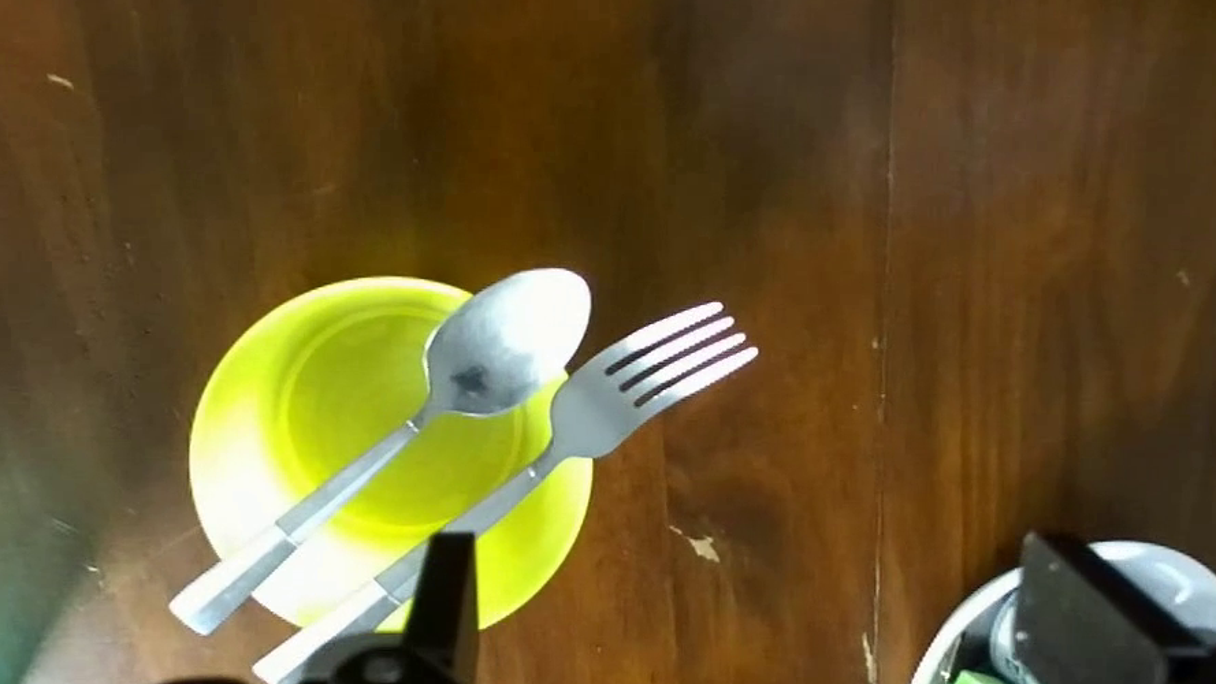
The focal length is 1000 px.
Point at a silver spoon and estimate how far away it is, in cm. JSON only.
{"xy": [504, 342], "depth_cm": 27.5}
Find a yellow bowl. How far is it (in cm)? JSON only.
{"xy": [315, 383], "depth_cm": 33.9}
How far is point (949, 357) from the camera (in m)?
0.362
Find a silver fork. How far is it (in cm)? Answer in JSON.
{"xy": [673, 356], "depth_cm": 29.2}
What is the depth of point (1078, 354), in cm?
36.8
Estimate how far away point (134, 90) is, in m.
0.302
